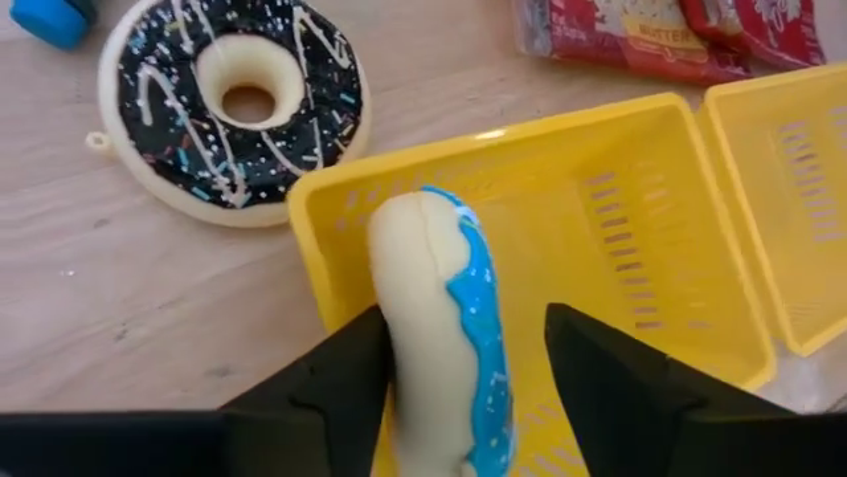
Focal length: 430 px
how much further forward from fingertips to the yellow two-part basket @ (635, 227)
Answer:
8.1 cm.
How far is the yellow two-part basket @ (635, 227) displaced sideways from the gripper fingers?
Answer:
8.0 cm right.
